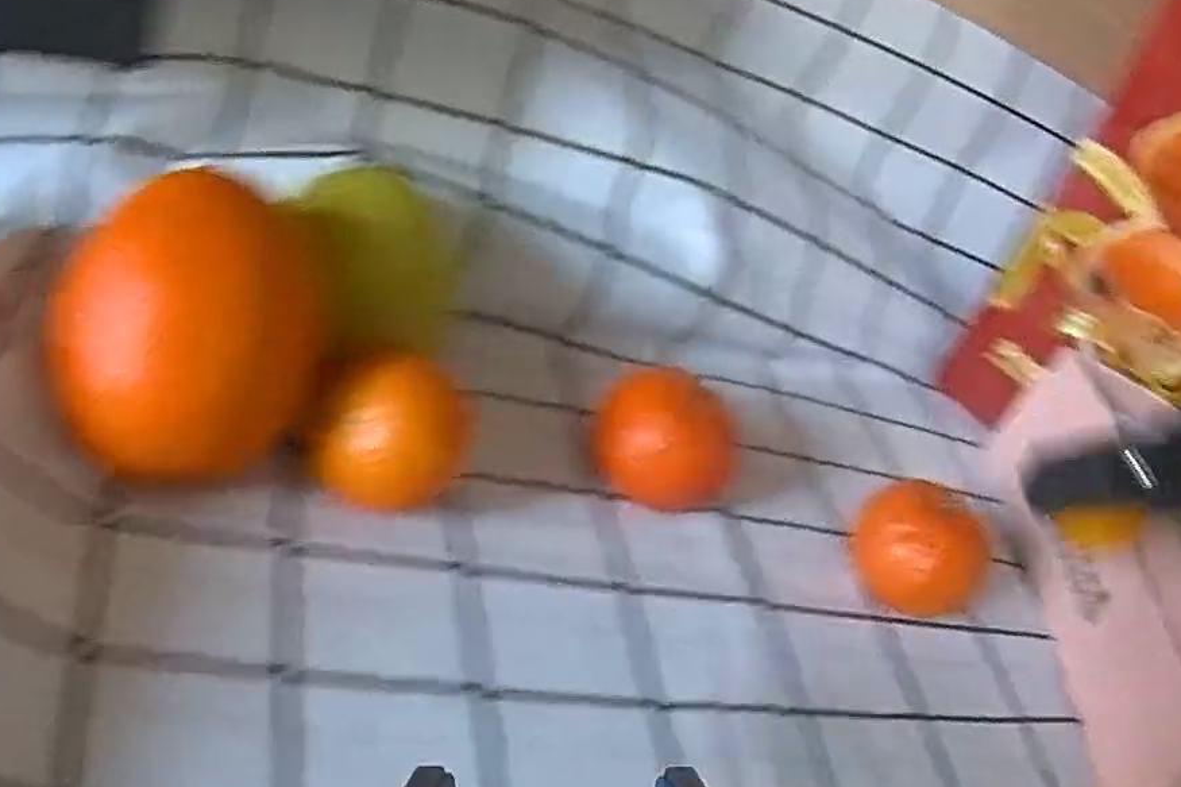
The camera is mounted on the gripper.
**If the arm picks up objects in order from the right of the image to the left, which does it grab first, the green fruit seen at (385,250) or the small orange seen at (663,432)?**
the small orange

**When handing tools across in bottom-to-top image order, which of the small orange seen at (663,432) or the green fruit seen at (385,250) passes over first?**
the small orange

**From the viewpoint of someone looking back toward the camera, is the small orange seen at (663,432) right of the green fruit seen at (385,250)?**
no

